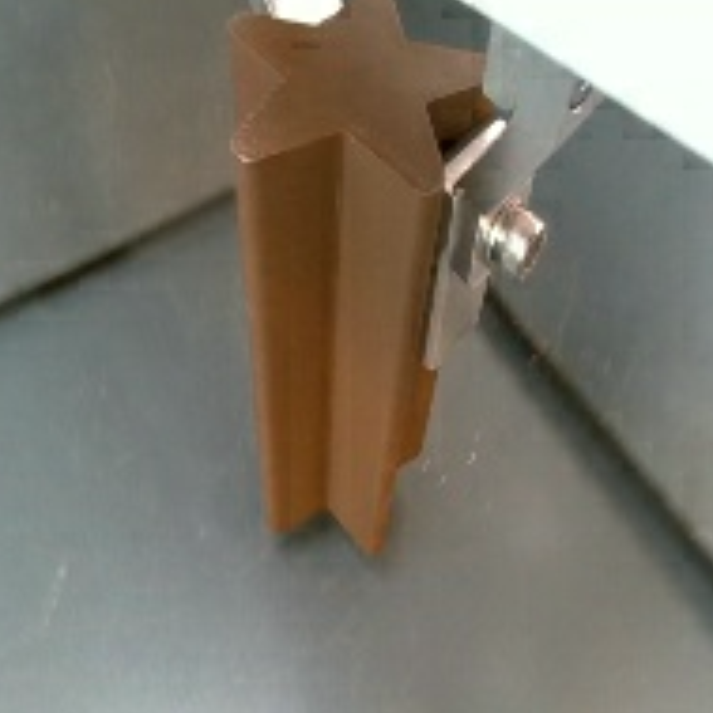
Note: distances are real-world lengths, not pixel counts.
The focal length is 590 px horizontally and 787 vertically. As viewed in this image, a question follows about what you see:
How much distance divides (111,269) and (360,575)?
14.0 centimetres

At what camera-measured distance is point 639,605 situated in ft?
0.62

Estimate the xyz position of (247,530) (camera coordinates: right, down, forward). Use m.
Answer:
(-0.036, 0.043, 0.191)

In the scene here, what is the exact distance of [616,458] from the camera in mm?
213

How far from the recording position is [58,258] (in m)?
0.23

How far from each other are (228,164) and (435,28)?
102 mm

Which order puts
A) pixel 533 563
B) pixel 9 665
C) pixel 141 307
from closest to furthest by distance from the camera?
pixel 9 665
pixel 533 563
pixel 141 307

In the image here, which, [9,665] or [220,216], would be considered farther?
[220,216]

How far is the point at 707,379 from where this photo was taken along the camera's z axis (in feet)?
0.63

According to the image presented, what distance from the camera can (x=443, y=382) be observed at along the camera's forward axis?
227 mm

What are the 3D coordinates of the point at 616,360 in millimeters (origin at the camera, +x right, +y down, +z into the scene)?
(91, 1, 208)

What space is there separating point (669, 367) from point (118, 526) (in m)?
0.19

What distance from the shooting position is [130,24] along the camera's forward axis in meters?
0.23

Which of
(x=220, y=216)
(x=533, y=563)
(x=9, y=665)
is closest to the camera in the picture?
(x=9, y=665)

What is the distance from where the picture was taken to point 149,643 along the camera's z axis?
0.563 feet

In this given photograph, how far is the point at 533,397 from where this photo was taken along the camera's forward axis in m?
0.23

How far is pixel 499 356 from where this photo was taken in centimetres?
23.5

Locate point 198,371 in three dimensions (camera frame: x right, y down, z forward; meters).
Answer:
(-0.059, 0.004, 0.220)

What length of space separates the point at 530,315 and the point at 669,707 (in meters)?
0.11

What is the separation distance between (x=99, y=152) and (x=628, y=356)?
206 millimetres

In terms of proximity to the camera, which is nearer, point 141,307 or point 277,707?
point 277,707

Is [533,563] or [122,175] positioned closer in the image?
[533,563]

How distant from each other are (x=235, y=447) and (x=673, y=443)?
0.15 m
